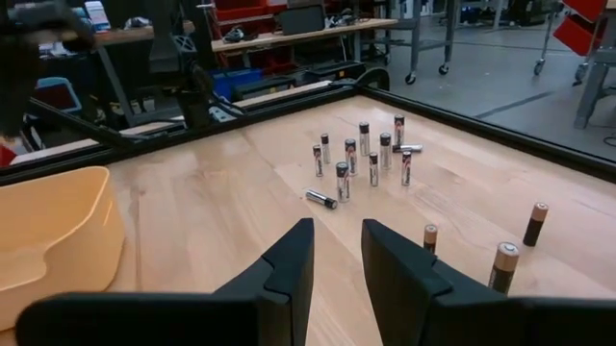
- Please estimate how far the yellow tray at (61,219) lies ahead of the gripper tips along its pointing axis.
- For the fingertips to be even with the yellow tray at (61,219), the arm must advance 224 mm.
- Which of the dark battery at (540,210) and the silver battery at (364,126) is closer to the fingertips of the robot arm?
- The hand is nearer to either the dark battery at (540,210) or the silver battery at (364,126), and that one is the dark battery.
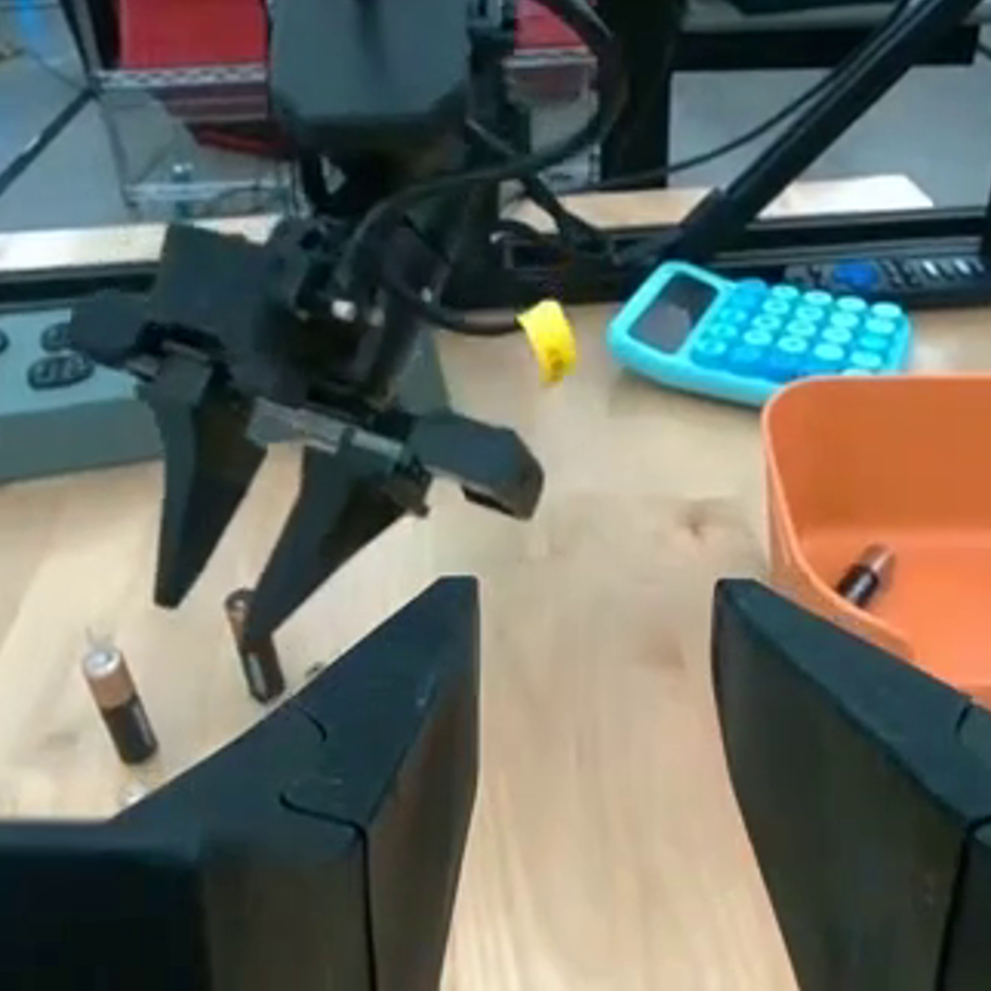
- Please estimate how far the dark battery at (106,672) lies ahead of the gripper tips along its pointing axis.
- For the fingertips to be even with the dark battery at (106,672), the arm must advance 197 mm.
